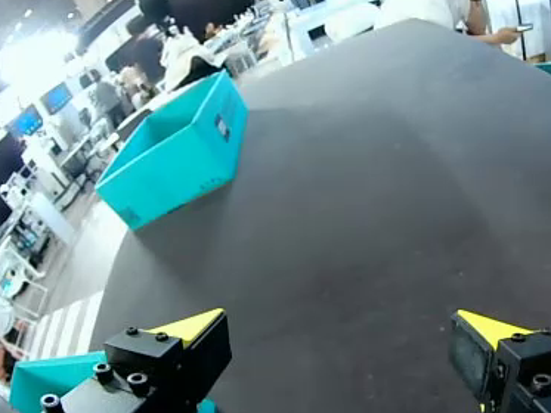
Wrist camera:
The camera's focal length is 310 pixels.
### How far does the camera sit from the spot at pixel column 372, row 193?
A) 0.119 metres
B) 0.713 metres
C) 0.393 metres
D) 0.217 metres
C)

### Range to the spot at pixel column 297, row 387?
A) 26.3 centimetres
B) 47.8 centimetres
A)

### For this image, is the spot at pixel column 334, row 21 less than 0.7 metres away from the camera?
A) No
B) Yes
A)

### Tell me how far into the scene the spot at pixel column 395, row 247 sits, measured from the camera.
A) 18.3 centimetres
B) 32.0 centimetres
B)

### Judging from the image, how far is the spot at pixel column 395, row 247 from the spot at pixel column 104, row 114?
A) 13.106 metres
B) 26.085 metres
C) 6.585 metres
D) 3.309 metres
C)

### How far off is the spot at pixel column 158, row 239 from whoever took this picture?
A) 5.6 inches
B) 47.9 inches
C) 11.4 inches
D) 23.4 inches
D)

